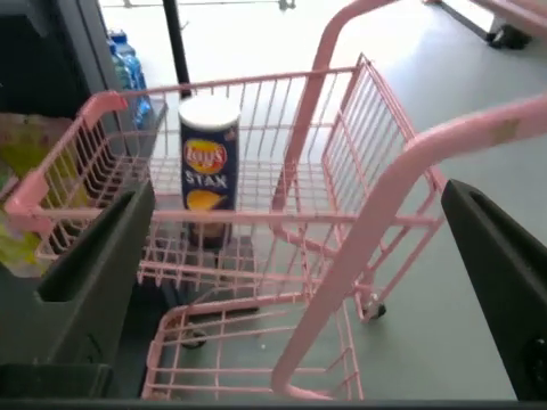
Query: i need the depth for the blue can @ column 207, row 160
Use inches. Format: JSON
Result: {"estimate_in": 16.4}
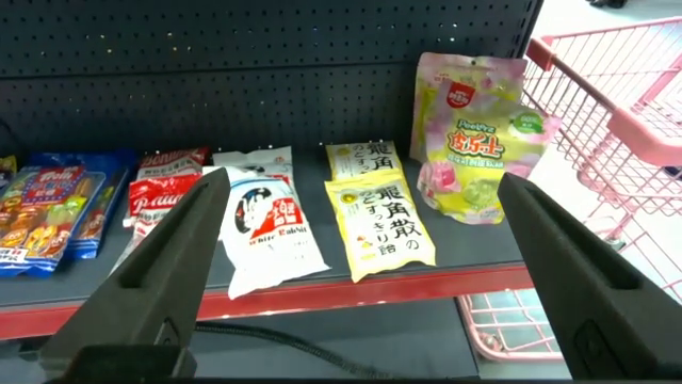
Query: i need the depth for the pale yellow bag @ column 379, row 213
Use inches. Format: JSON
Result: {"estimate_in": 20.5}
